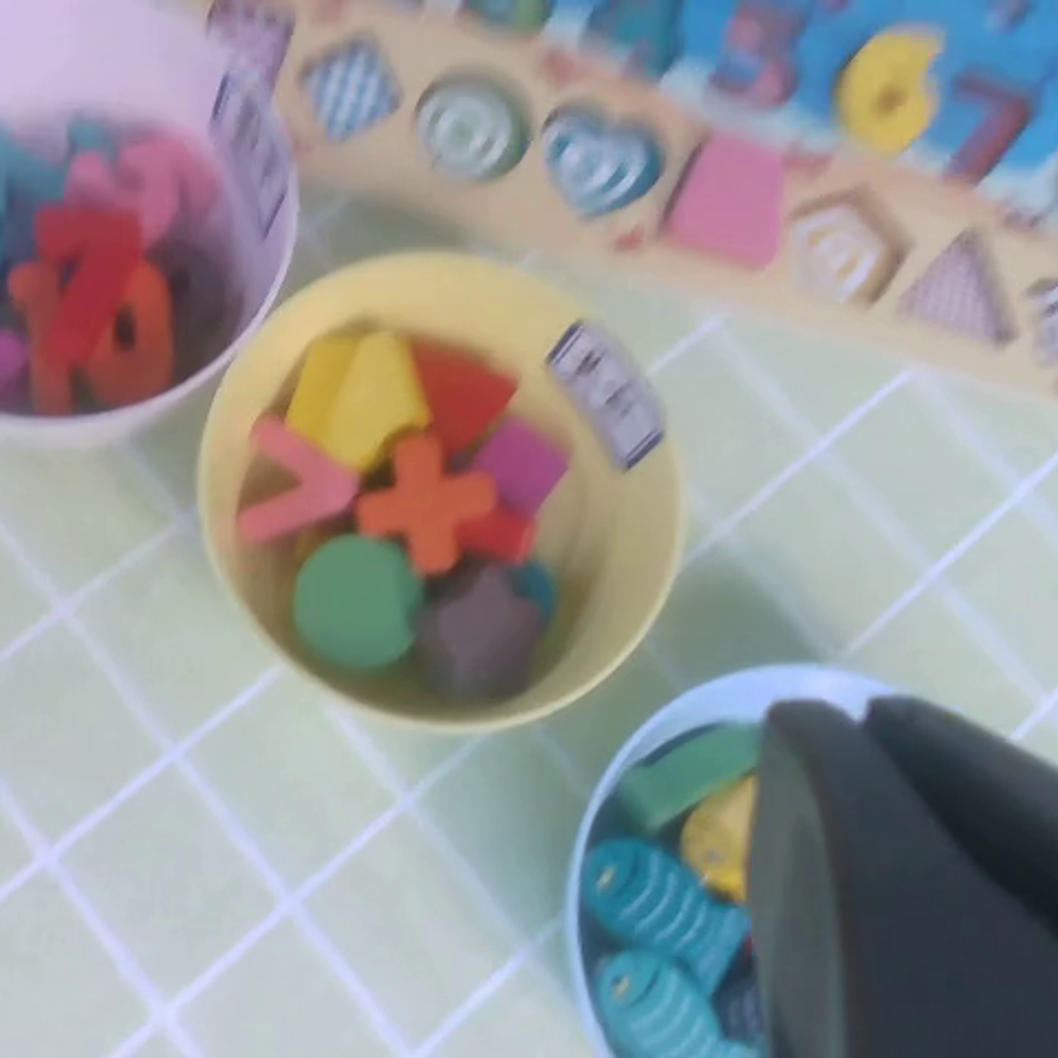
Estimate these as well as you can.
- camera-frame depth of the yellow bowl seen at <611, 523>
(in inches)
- Around 14.0 in.
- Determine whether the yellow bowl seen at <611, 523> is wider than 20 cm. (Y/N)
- N.
